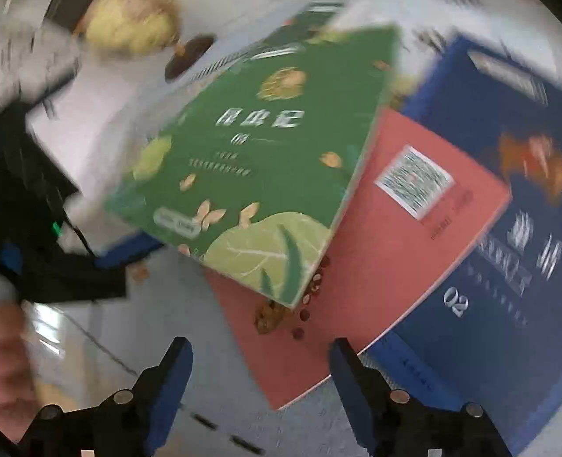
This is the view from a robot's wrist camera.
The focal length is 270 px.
- Estimate depth: point (288, 269). [inches]
- ~4.5 inches
- i need the depth for point (153, 339)
[inches]
- ~8.4 inches
- Next: point (454, 343) or point (395, 128), which is closer to the camera?
- point (454, 343)
- At what distance from the camera does point (101, 374) appear (inches)?
- ~9.9 inches
